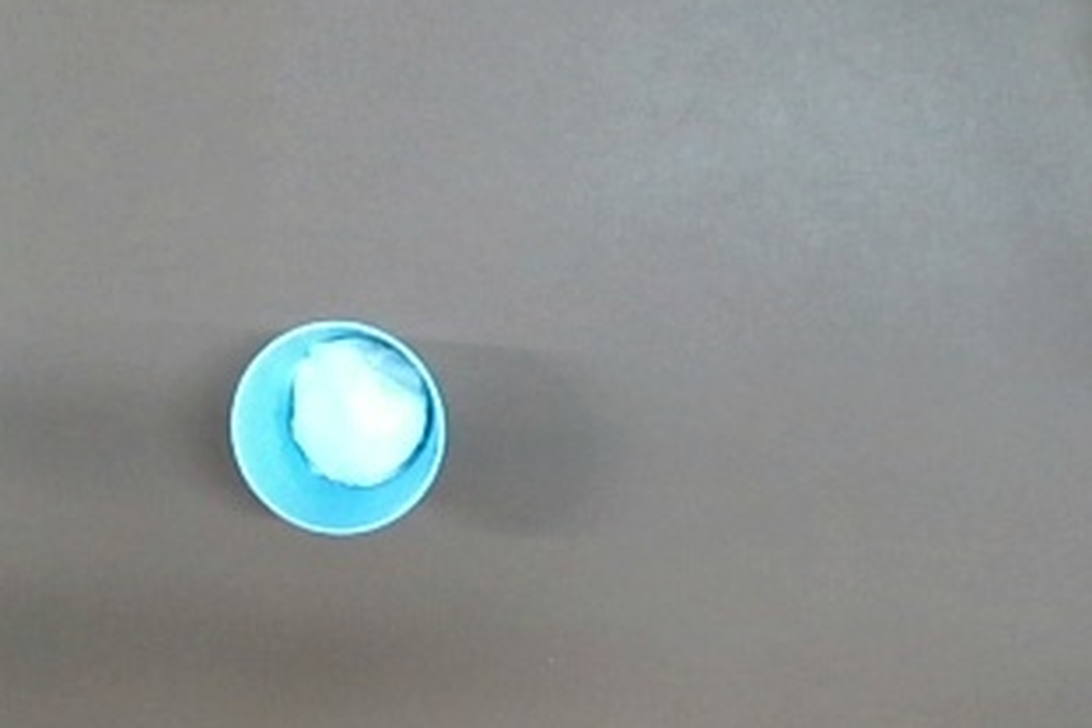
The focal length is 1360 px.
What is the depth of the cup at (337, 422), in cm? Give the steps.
Actual size ≈ 8.6 cm
Edges: (337, 323), (337, 533)
Apparent size = 533 − 323 = 210 px
Depth = focal length × actual size / apparent size = 1360 × 8.6 / 210 = 55.7 cm
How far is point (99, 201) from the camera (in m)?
0.55
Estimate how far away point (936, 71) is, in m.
0.54
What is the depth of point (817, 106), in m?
0.54
